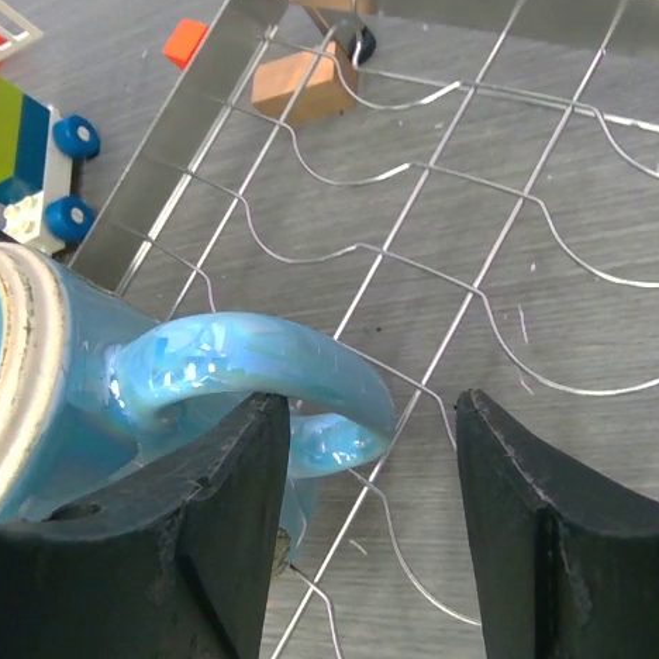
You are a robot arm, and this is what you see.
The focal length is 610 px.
Query: How far ahead of the fingertips, along the approach axis, is the wooden block at (325, 99) in cm? Roughly is fine. Tell me briefly.
Result: I'd say 21 cm.
Query: From the wrist camera view, is the wooden block at (325, 99) on the gripper's left side?
Result: yes
Query: sideways offset the blue mug at (2, 390) vs gripper
(Unit: cm) Roughly is fine. Tell me briefly.
Result: Should be 7 cm to the left.
